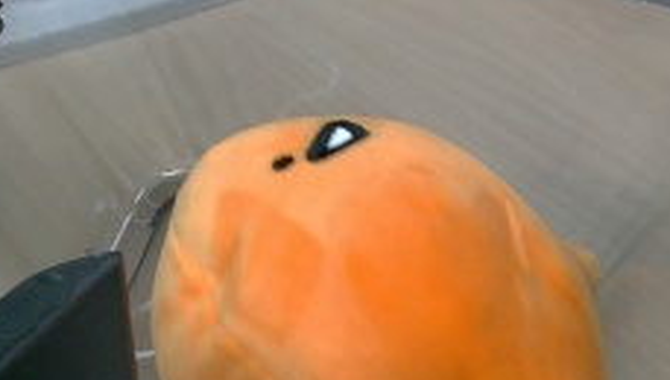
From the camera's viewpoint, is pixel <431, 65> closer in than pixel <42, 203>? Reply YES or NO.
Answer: YES
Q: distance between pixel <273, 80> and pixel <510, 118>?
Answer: Approximately 93 mm.
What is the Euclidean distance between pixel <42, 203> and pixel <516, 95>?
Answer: I get 220 mm.
